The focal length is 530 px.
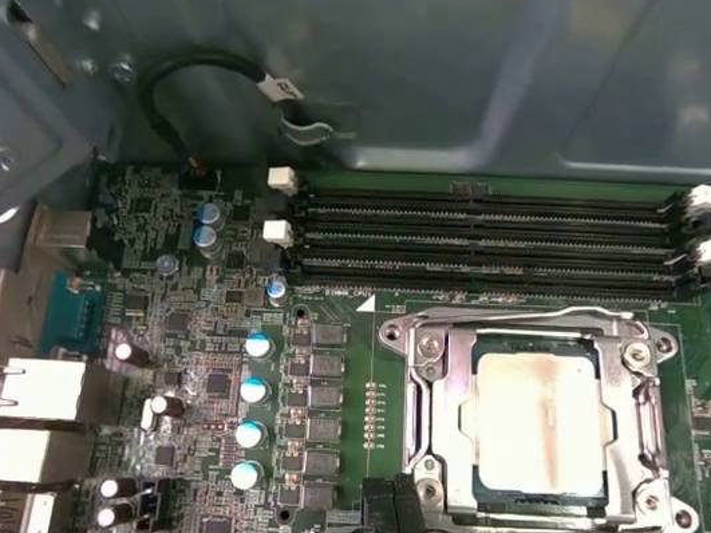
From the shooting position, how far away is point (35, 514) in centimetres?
15.1

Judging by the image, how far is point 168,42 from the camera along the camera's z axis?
149 millimetres

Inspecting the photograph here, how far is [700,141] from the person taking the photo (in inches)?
7.06

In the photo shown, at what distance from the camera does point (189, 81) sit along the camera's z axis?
159 mm

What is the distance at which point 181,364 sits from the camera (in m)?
0.180

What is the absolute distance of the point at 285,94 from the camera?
6.62 inches

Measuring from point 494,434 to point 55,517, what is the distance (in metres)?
0.135

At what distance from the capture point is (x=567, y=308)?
0.599ft

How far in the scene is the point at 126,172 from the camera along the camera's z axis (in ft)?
0.671

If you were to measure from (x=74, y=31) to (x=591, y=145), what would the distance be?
161 mm

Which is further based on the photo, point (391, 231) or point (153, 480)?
point (391, 231)

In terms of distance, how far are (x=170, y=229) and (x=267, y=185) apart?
39 mm

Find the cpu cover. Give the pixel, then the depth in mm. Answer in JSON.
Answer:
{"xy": [639, 429], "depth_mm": 166}

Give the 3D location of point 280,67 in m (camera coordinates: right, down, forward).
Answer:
(-0.022, -0.058, 0.159)

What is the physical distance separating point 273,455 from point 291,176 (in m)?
0.093

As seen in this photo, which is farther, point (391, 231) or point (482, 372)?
point (391, 231)

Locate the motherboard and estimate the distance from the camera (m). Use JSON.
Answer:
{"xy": [336, 368], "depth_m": 0.173}

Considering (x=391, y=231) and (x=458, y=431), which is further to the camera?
(x=391, y=231)

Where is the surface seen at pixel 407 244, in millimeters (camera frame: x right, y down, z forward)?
(19, -8, 191)

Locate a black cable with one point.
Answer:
(205, 60)
